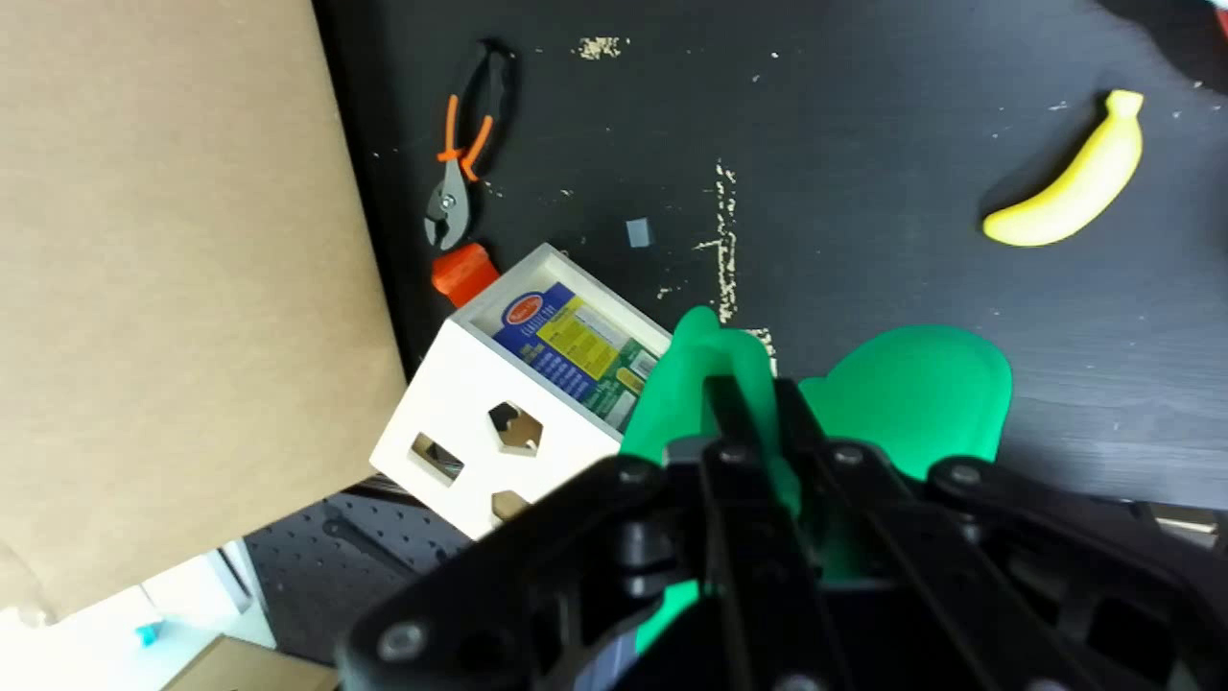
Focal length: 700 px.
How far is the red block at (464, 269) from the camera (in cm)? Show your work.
True size ≈ 4.9 cm
Endpoints: (437, 291), (487, 253)
Apparent size = sqrt((487 - 437)^2 + (291 - 253)^2) = 63 px
Distance = focal length * true size / apparent size = 700 * 4.9 / 63 = 54.4 cm
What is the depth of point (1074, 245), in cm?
42.0
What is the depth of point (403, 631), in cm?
8.5
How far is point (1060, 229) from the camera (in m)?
0.40
